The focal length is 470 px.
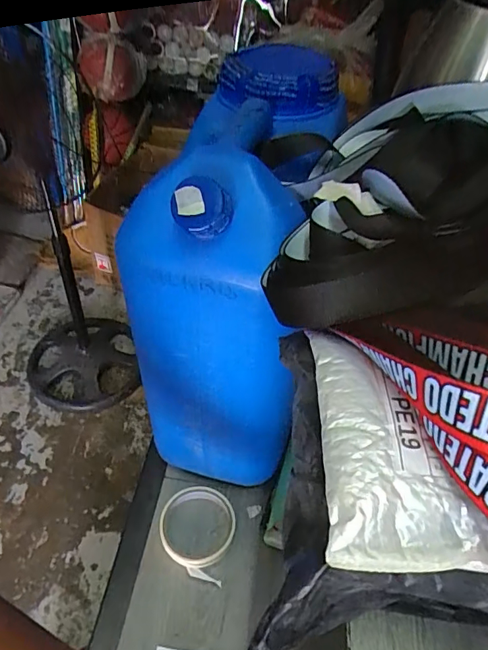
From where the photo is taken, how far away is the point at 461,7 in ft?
1.352

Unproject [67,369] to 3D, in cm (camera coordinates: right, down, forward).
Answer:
(-64.1, 16.2, 172.7)

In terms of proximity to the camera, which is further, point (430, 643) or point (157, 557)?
point (157, 557)

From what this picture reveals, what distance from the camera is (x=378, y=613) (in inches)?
10.62

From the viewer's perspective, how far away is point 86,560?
51.14 inches

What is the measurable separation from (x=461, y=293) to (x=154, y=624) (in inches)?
18.31

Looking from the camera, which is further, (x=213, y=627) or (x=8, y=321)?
(x=8, y=321)

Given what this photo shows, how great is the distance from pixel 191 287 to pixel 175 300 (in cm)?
3.1

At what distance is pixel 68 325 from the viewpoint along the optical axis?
183.6cm

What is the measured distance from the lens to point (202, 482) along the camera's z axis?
24.25 inches

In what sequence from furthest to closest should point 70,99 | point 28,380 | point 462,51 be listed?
point 70,99, point 28,380, point 462,51

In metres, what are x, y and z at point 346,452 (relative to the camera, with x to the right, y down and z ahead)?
(0.048, 0.060, 0.224)

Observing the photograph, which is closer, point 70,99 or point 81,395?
point 81,395

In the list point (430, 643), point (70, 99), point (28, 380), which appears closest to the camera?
point (430, 643)

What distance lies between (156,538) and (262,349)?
310 mm

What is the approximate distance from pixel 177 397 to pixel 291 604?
0.985 ft

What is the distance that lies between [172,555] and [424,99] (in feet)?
1.796

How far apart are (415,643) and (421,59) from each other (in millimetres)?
474

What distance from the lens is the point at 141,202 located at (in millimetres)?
368

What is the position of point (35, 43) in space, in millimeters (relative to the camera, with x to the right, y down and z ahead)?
(-990, -1334, 2253)

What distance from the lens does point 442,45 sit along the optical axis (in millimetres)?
436

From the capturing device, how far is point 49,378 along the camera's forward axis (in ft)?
5.668

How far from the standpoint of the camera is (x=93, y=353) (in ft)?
5.692
